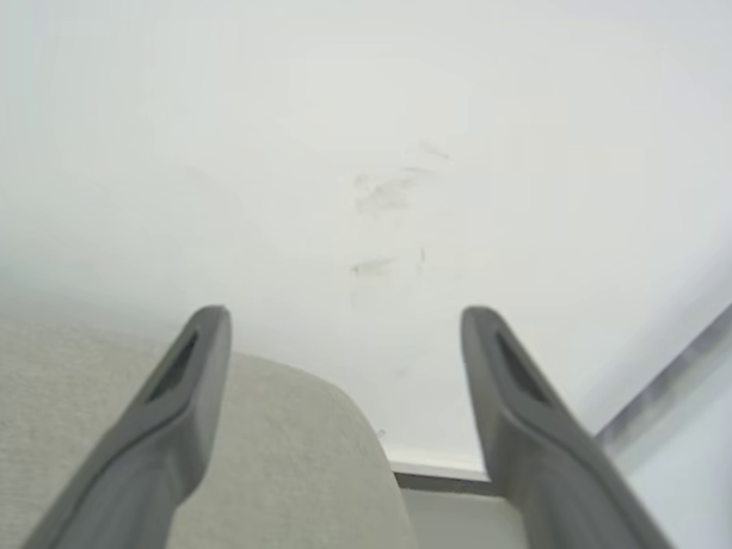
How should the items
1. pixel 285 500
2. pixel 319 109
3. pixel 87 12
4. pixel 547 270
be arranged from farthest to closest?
1. pixel 547 270
2. pixel 319 109
3. pixel 87 12
4. pixel 285 500

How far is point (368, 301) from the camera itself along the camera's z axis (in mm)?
641

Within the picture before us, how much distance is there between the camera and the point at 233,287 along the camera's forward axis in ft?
1.934

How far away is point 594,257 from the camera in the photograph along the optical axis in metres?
0.671

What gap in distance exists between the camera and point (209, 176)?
0.516 m

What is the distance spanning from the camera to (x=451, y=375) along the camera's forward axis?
29.18 inches

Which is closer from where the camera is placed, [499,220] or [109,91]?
[109,91]

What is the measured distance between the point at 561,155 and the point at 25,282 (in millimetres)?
527

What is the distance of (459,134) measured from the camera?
549 millimetres

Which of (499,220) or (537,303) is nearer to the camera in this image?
(499,220)

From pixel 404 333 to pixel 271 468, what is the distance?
0.327 metres

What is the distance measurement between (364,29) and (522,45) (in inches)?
5.52

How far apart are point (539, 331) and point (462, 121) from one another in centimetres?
30.2

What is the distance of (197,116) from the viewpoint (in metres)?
0.484

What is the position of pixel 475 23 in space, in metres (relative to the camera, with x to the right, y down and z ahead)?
(0.090, -0.208, 0.494)

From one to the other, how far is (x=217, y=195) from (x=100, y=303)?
165 millimetres

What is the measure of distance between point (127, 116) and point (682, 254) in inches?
24.20

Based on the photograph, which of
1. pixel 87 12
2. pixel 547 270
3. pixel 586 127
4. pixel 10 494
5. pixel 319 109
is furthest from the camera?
pixel 547 270

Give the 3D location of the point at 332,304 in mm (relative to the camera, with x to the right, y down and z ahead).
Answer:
(-37, 33, 631)

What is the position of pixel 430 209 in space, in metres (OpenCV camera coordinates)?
(0.063, -0.065, 0.590)

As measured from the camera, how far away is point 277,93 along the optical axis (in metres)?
0.490

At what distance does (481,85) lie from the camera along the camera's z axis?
526 mm

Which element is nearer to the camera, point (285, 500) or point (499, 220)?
point (285, 500)
